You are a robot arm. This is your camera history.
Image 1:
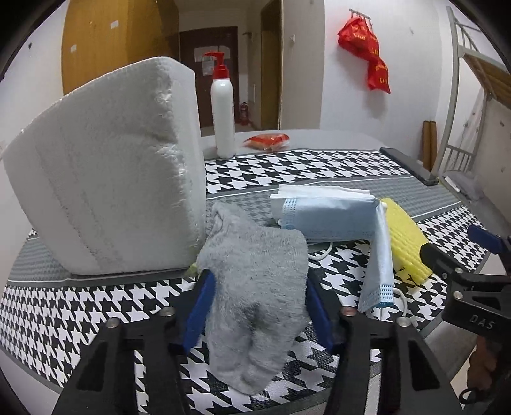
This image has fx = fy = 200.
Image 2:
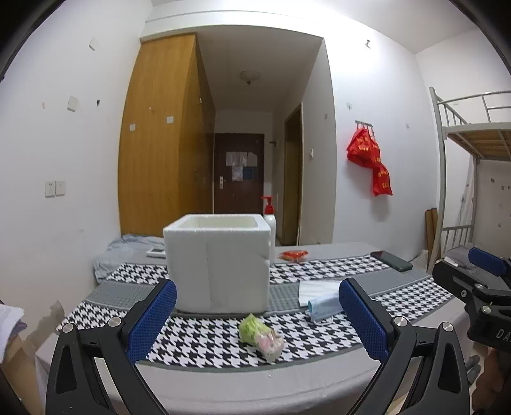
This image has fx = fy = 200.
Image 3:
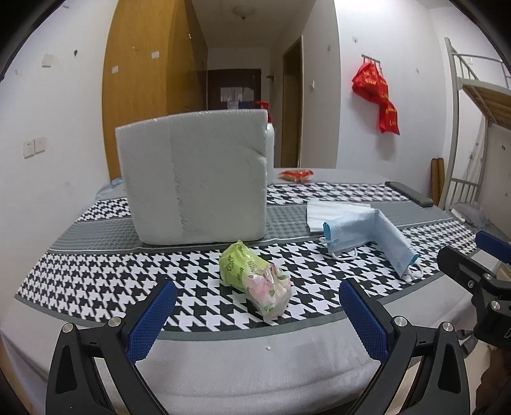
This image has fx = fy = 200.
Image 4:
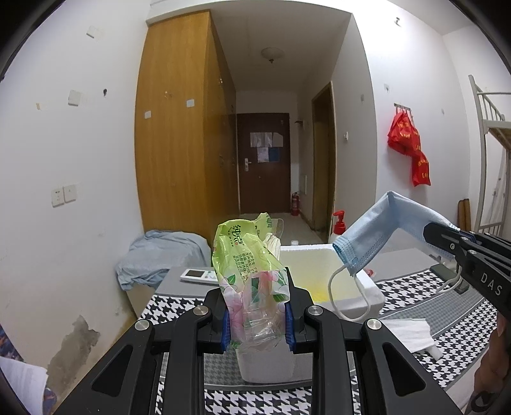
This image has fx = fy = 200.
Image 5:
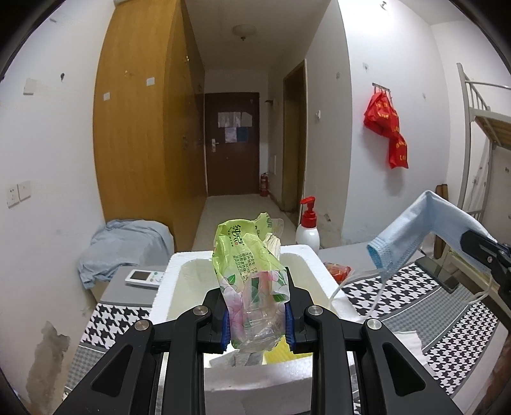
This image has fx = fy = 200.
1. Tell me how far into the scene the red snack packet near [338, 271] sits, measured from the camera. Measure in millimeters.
roughly 407 mm
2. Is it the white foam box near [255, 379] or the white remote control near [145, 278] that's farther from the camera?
the white remote control
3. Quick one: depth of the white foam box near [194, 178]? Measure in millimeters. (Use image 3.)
roughly 204 mm
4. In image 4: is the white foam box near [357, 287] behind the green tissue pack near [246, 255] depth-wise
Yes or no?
yes
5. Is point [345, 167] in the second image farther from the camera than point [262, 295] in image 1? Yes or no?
yes
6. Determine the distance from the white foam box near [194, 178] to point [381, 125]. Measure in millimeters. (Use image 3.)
roughly 1629 mm
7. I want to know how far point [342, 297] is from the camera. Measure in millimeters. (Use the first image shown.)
roughly 140 mm
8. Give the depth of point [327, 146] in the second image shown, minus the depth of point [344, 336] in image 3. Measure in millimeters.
1459 mm
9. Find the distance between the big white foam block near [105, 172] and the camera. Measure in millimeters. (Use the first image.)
roughly 91 mm
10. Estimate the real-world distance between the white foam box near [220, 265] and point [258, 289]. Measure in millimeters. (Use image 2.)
roughly 78 mm
